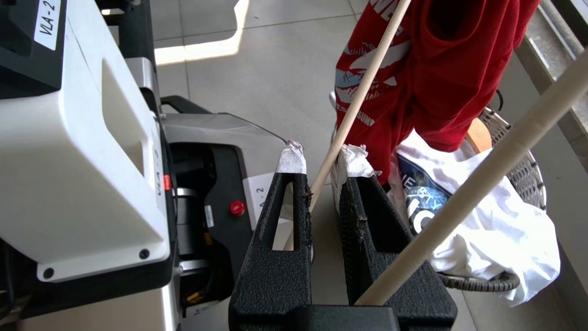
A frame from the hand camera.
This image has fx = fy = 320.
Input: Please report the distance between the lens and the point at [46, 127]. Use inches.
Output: 6.7 in
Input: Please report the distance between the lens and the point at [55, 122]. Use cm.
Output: 17.2 cm
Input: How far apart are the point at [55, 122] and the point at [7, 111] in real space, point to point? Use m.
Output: 0.020 m
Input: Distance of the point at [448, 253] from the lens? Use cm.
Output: 47.2 cm
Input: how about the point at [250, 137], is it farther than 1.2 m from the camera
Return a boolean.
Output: False
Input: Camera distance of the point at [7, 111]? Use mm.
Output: 163 mm
